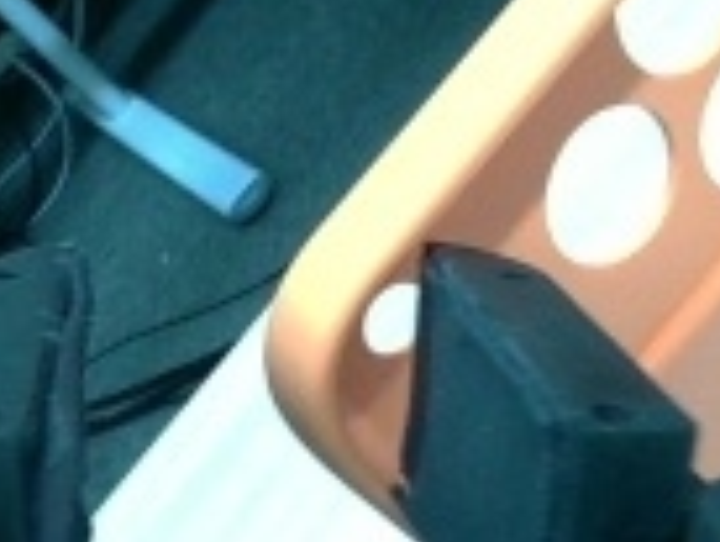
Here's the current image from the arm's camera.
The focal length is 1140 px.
### Which is further into the scene, the spot at pixel (386, 44) or the spot at pixel (144, 502)? Reply in plain English.
Given the spot at pixel (386, 44) and the spot at pixel (144, 502), the farther one from the lens is the spot at pixel (386, 44).

### I need to know: is the spot at pixel (386, 197) over 0.08 m from the camera? (Y/N)
Y

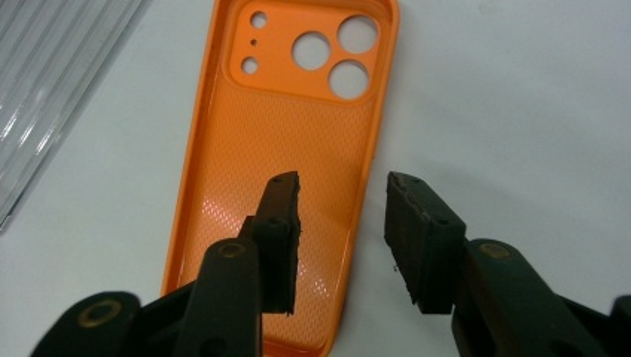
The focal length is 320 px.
### Which is further into the scene, the spot at pixel (122, 63) or the spot at pixel (490, 34)? Reply in plain English.
Given the spot at pixel (122, 63) and the spot at pixel (490, 34), the farther one from the lens is the spot at pixel (122, 63).

### I need to know: is the spot at pixel (383, 179) over 0.2 m from the camera? (Y/N)
N

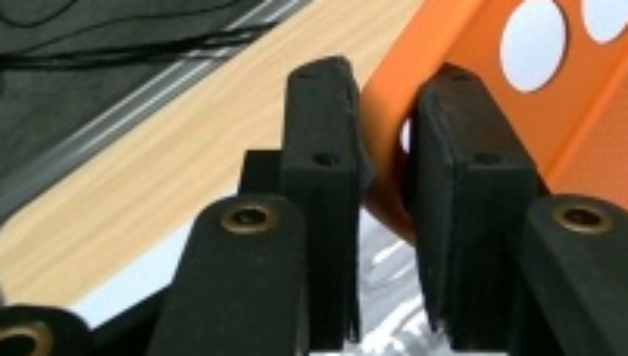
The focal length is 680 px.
### Which is further into the scene, the spot at pixel (379, 335) or the spot at pixel (267, 276)? Reply in plain English.
Given the spot at pixel (379, 335) and the spot at pixel (267, 276), the farther one from the lens is the spot at pixel (379, 335).

### I need to know: is the spot at pixel (204, 42) over 3 m from the camera? (Y/N)
N

